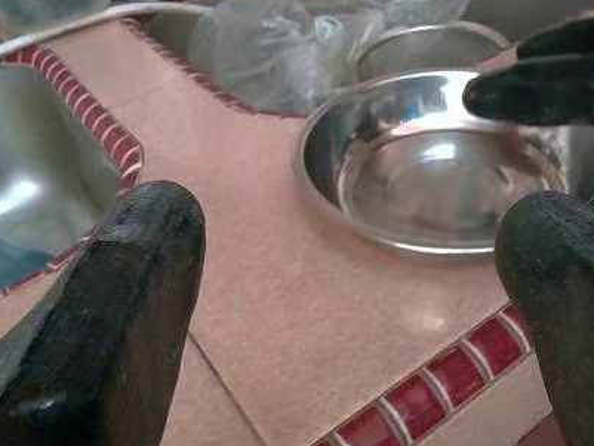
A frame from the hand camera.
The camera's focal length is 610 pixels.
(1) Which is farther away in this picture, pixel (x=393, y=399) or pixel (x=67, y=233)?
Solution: pixel (x=67, y=233)
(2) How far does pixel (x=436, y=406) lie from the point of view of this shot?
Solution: 20.4 centimeters
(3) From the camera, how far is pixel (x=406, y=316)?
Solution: 22.9 centimeters
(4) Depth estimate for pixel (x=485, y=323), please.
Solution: 22.1 centimeters
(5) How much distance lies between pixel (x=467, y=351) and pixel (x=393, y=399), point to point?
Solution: 3.3 centimeters
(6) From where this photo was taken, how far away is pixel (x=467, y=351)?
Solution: 21.5 centimeters
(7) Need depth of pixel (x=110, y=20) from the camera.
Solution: 52.5 centimeters
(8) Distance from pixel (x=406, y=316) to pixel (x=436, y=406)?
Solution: 3.6 centimeters
